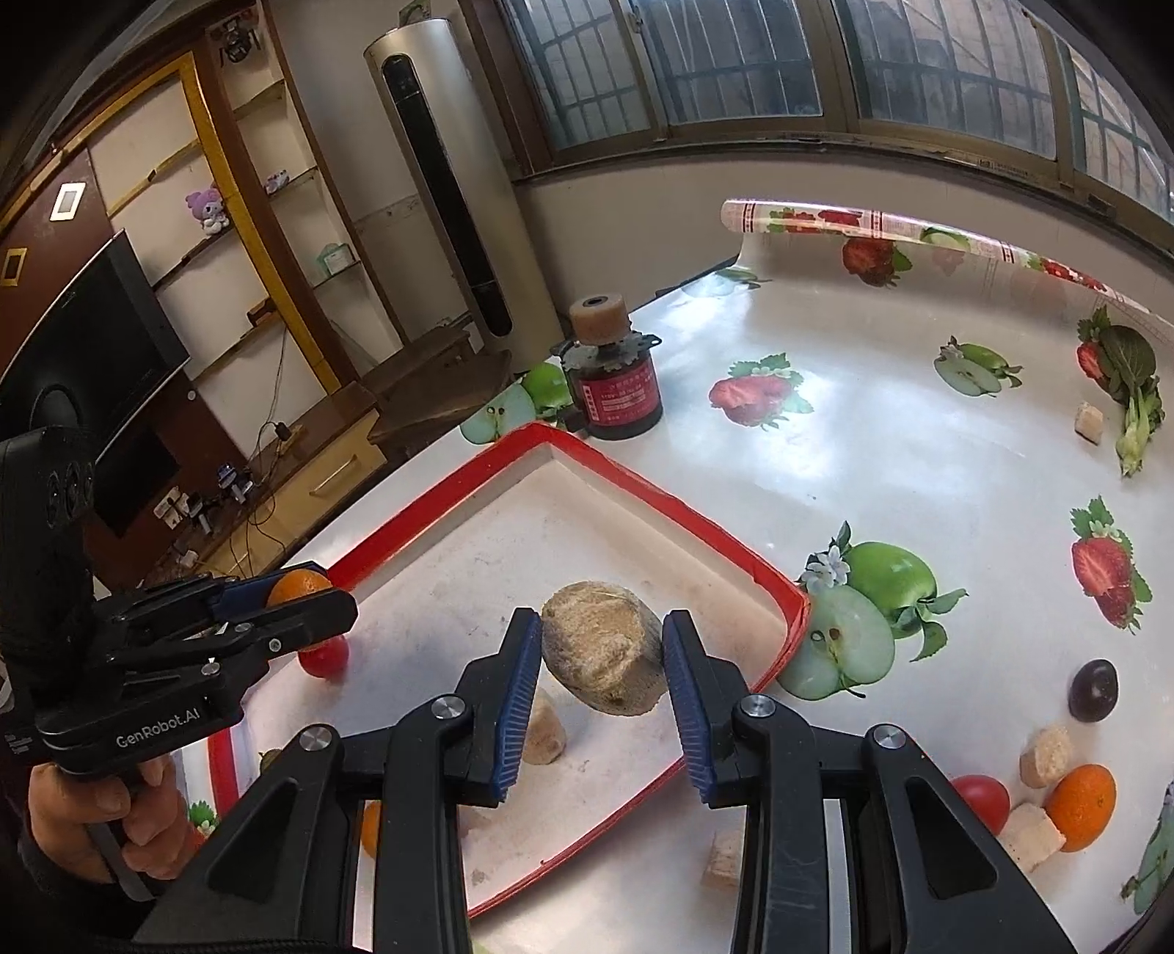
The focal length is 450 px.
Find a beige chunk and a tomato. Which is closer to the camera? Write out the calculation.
Beige chunk: pixel (601, 637), depth ≈ 11.6 cm
Tomato: pixel (323, 660), depth ≈ 20.4 cm
Depths: 11.6 < 20.4
Closer: beige chunk
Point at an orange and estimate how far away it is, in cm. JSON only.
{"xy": [295, 584], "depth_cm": 16.0}
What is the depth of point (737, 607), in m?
0.19
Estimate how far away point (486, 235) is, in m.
1.52
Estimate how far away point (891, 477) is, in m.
0.21
